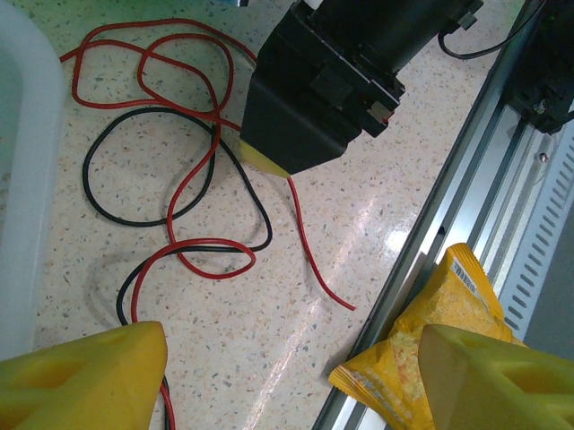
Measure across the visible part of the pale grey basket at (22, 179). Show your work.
Physical size ~ 12.0 cm
Edges: (33, 23), (33, 347)
Apparent size = 347 - 23 = 324 px
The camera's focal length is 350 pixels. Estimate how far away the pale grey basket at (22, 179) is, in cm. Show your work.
Distance = focal length * physical size / apparent size = 350 * 12.0 / 324 = 13.0 cm
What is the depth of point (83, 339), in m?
0.08
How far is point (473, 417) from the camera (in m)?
0.07
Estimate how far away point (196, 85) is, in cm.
25.4
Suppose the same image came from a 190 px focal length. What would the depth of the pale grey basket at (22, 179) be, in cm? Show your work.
Distance = focal length * physical size / apparent size = 190 * 12.0 / 324 = 7.0 cm
